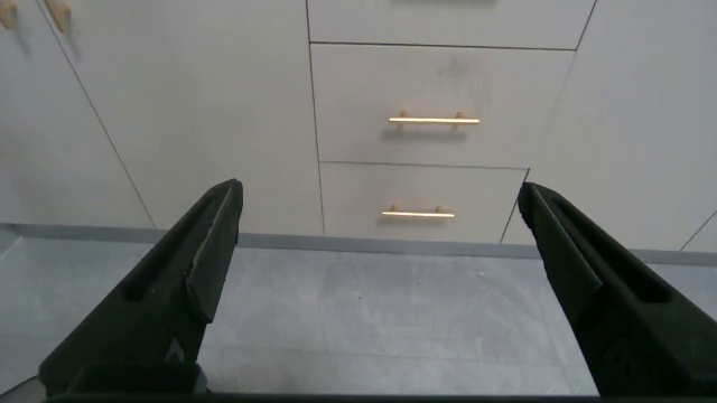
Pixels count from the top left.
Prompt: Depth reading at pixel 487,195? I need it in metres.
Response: 0.777

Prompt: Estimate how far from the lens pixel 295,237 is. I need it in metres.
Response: 0.933

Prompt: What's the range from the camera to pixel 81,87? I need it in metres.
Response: 0.644

